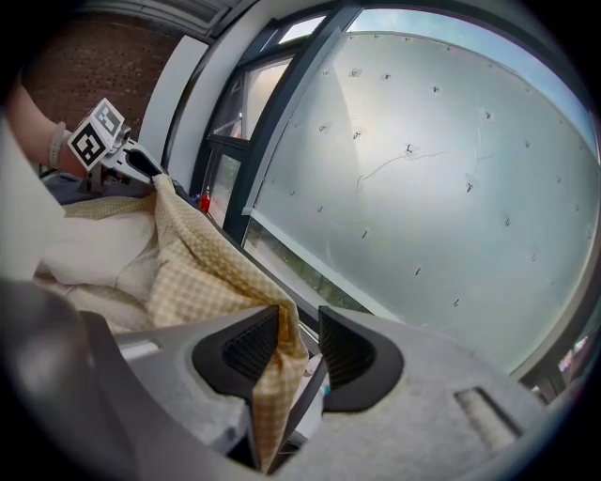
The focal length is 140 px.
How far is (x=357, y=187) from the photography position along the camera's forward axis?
463 millimetres

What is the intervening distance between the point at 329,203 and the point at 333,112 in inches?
15.78

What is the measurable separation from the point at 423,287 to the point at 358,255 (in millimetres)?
247

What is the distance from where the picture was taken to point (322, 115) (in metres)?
0.502

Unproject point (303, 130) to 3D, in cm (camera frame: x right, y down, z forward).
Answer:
(3.7, -50.2, 56.5)

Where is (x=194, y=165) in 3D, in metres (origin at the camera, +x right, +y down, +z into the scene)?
(-1.006, -0.726, 1.154)

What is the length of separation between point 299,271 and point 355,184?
0.440 m

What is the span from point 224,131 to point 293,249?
136.6cm

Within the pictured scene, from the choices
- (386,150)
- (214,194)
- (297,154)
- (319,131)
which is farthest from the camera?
(214,194)

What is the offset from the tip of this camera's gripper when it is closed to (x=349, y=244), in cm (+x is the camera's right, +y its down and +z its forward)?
(20.3, -3.1, 39.2)

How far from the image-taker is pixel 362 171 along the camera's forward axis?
0.444m

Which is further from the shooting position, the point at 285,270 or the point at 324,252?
the point at 285,270

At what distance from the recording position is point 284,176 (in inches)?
25.74

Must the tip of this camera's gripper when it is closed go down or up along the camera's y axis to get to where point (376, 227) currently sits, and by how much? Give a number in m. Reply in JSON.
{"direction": "up", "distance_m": 0.089}

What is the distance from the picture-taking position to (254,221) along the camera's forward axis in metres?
0.808

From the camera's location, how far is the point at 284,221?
674mm

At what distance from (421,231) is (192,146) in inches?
68.57

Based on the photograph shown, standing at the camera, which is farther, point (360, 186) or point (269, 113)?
point (269, 113)

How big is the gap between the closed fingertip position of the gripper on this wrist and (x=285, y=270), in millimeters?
613

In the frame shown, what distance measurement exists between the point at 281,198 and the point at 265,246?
0.277 m

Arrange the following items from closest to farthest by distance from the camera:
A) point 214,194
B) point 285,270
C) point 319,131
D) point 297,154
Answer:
point 319,131 → point 297,154 → point 285,270 → point 214,194

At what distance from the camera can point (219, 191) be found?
114.5 cm

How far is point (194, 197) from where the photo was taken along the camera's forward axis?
50.65 inches

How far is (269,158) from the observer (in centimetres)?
69.1

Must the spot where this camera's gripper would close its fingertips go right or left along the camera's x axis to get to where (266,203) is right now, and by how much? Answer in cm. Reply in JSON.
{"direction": "left", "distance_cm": 15.1}

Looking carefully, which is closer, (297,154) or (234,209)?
(297,154)

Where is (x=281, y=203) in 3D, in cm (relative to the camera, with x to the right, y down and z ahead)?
(-7.1, -17.1, 67.6)
